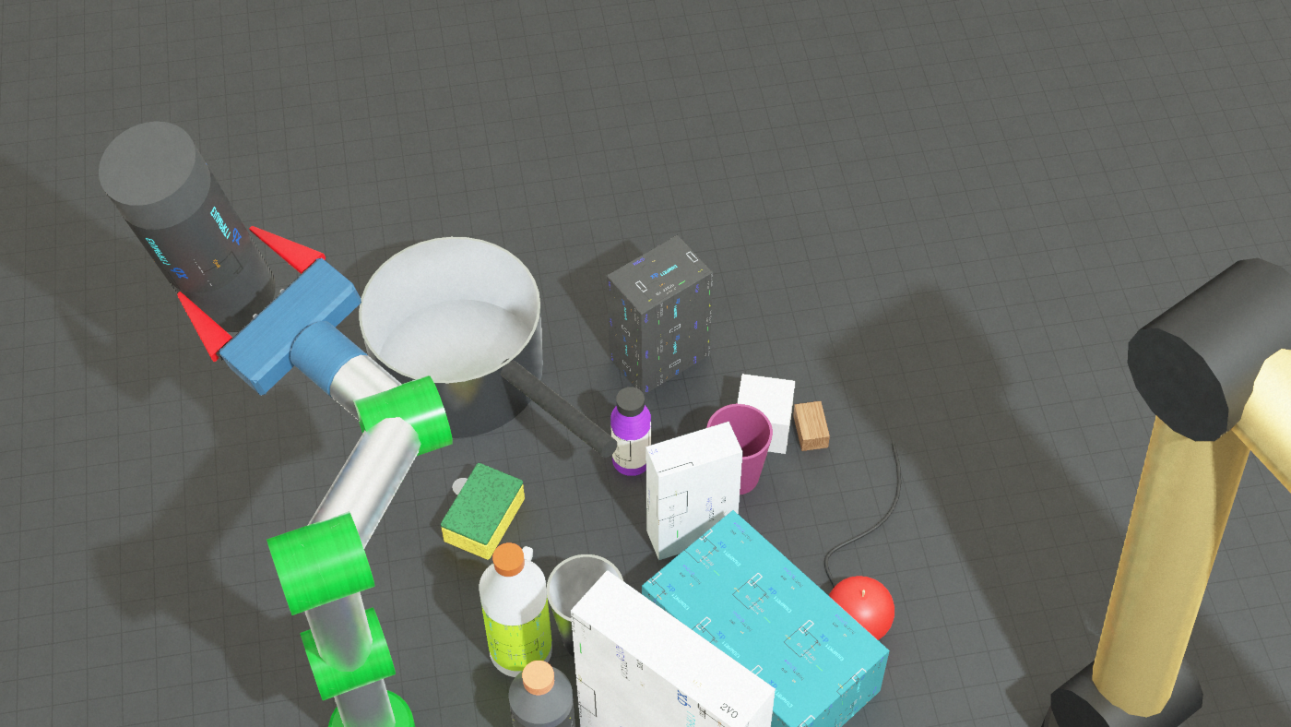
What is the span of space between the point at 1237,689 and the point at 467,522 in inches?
32.25

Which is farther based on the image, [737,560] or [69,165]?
[69,165]

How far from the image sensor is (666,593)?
6.186 feet

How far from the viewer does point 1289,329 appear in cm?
133.9

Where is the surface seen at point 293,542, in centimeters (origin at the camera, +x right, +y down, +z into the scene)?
(-28.4, 14.4, 151.2)

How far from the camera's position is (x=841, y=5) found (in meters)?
2.49

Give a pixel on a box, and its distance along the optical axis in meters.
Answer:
(772,624), 1.866 meters

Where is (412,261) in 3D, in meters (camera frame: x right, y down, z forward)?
(-0.265, -0.116, 2.131)

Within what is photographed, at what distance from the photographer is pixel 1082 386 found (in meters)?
2.14

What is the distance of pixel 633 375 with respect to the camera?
2.12 metres

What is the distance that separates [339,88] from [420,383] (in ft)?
2.81

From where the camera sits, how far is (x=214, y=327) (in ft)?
5.70

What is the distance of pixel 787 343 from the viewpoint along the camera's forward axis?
2.18 meters

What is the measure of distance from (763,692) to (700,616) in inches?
9.70

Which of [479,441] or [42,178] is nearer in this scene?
[479,441]

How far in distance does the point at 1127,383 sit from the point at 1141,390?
76.3 centimetres

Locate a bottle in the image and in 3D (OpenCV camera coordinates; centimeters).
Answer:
[631, 432], at (-1.5, 7.3, 200.4)

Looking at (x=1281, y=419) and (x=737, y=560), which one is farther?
(x=737, y=560)

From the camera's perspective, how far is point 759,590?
1887 millimetres
